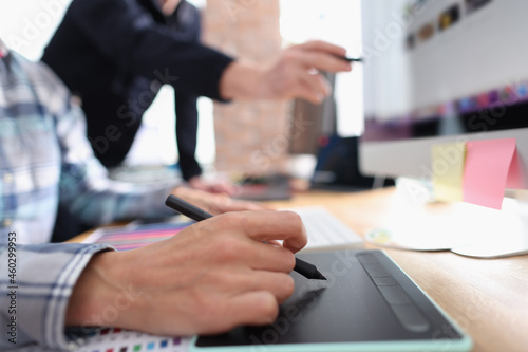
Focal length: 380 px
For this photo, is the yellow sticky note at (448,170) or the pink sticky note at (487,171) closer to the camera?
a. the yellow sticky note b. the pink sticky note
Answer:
b.
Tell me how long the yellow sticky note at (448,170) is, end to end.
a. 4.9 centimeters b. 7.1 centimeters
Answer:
b.
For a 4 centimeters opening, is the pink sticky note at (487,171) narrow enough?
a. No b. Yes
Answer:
a.
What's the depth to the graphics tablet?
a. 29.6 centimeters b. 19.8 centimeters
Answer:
a.
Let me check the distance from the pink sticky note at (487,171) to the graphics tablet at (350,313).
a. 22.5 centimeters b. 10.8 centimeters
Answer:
a.
